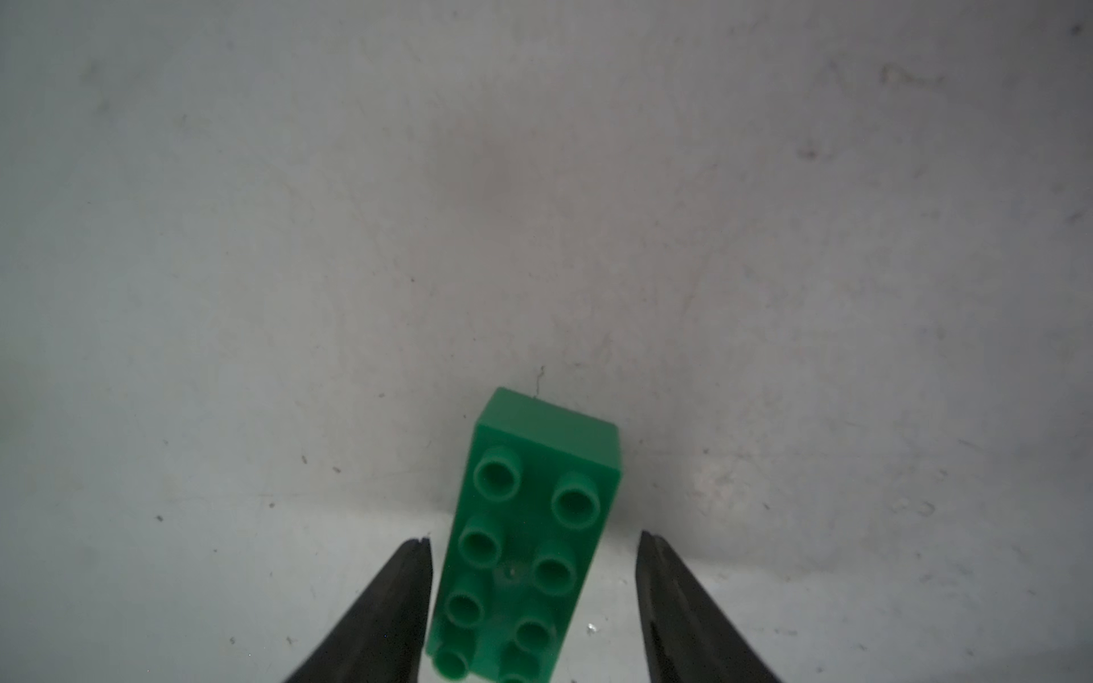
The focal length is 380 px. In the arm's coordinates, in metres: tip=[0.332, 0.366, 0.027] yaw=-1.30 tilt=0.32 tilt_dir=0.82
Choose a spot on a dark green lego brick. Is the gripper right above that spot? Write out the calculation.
Dark green lego brick: pixel (542, 474)
Where the gripper would land: (533, 560)
Error right in the picture ≈ 0.004 m
Error up in the picture ≈ 0.029 m
Picture right, in the arm's axes = (cos(yaw), sin(yaw)) = (cos(-1.30), sin(-1.30)) = (0.267, -0.964)
Picture up, in the arm's axes = (-sin(yaw), cos(yaw)) = (0.964, 0.267)
Move = error right * picture right + error up * picture up = 0.004 * (0.267, -0.964) + 0.029 * (0.964, 0.267) = (0.029, 0.004) m
Goal = tip + move = (0.332, 0.366) + (0.029, 0.004) = (0.361, 0.370) m
Length of the move = sqrt(0.029^2 + 0.004^2) = 0.029 m
Lined up (within 0.02 m)? 0.029 >= 0.02, so no
